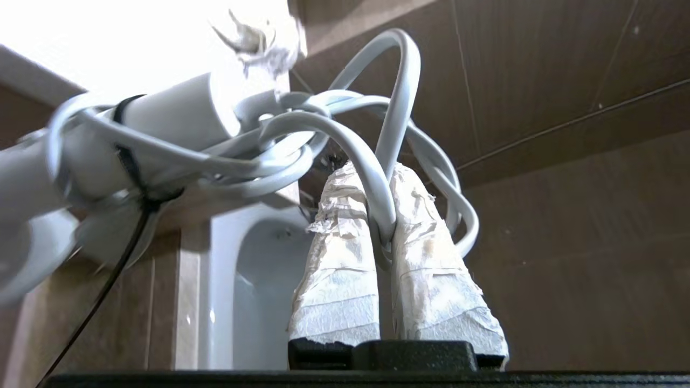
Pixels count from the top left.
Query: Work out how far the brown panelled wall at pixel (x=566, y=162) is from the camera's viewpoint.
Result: Roughly 123.7 cm.
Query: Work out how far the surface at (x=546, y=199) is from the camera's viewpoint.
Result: Roughly 123.8 cm.
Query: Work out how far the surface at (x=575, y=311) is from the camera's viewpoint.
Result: Roughly 110.4 cm.
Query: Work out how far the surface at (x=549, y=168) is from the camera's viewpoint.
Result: Roughly 126.4 cm.
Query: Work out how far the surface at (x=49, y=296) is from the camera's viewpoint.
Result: Roughly 72.6 cm.
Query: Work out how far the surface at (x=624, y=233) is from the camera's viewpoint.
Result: Roughly 109.9 cm.
